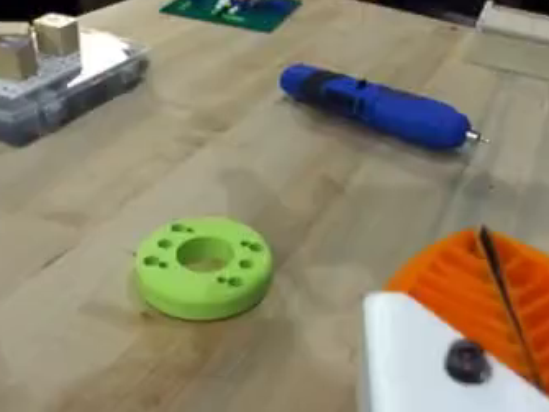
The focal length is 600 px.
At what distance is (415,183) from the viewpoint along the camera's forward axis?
0.52m

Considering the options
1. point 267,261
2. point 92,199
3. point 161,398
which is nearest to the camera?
point 161,398

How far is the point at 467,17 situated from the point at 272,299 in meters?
1.70

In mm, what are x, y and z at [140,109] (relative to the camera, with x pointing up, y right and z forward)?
(94, -130, 604)

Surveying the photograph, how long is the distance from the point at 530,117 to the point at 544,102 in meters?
0.05

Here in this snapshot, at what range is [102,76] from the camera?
599 millimetres

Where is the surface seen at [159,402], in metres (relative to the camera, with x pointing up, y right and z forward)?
(-0.105, -0.060, 0.323)

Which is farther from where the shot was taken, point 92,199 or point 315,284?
point 92,199

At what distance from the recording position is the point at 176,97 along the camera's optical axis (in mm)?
631

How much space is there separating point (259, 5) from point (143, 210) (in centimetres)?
51.8

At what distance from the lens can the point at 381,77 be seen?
0.72 m

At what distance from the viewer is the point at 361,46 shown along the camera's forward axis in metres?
0.80

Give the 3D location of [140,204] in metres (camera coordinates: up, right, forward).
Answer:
(0.001, -0.102, 0.473)

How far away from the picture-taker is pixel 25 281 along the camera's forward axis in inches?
15.62

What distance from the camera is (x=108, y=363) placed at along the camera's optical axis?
13.53 inches

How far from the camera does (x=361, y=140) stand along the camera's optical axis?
583 millimetres

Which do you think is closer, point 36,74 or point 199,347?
point 199,347

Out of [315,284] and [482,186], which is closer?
[315,284]

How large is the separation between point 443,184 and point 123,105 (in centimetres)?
32.0

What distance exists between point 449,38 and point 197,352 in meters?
0.67

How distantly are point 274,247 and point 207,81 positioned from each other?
29.6 cm

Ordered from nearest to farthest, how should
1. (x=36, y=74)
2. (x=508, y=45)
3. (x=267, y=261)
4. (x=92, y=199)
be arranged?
1. (x=267, y=261)
2. (x=92, y=199)
3. (x=36, y=74)
4. (x=508, y=45)

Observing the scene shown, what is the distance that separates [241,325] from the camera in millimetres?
371
